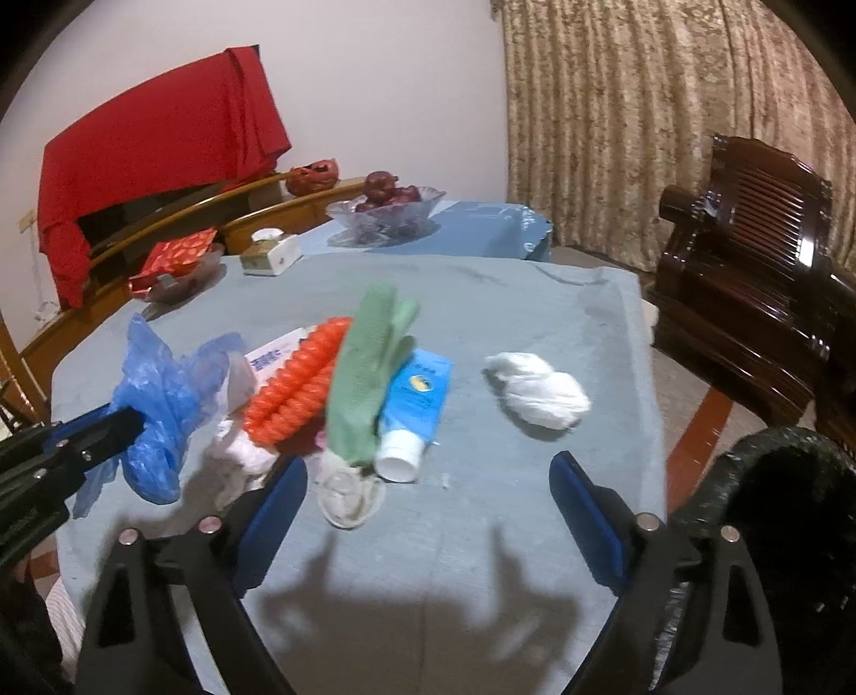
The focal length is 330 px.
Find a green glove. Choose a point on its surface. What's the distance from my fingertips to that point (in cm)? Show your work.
Where the fingertips would meet: at (431, 454), depth ≈ 12.9 cm
Green glove: at (375, 348), depth ≈ 20.5 cm
Ahead = object depth - fingertip depth = 20.5 - 12.9 = 7.6 cm
Right of the fingertips ≈ -3.4 cm
Down from the fingertips ≈ -4.6 cm
Total distance = √(ahead² + right² + down²) = √(7.6² + (-3.4)² + (-4.6)²) = 9.5 cm
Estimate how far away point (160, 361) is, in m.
0.124
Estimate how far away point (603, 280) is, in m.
0.364
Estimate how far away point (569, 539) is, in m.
0.158
